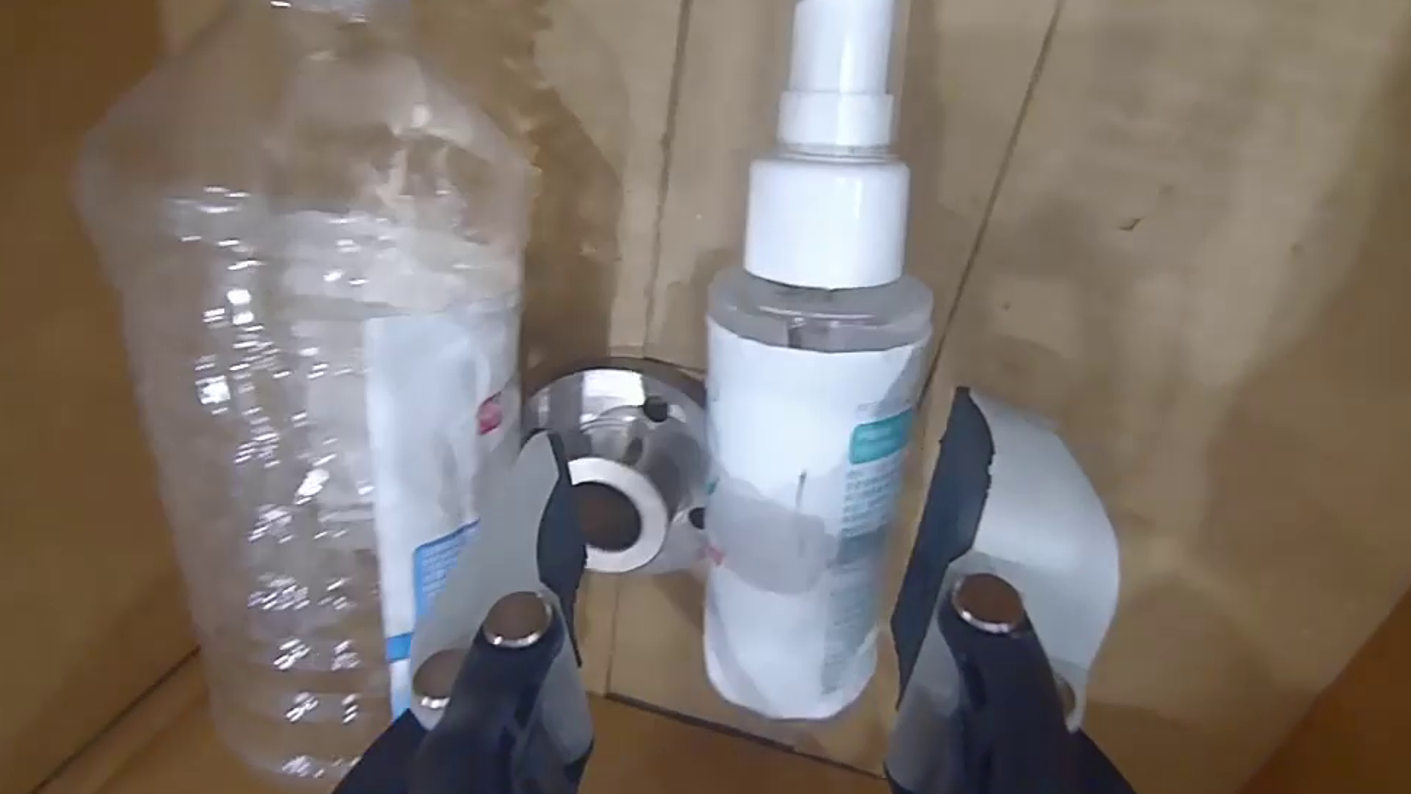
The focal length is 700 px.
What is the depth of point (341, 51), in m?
0.10
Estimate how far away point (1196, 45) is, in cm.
10.4
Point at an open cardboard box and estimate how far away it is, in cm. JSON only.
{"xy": [1311, 140], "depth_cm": 10.6}
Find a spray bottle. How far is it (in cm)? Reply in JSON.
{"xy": [803, 464], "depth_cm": 11.7}
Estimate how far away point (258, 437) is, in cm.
11.3
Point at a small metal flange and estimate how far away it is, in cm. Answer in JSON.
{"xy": [618, 478], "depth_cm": 14.2}
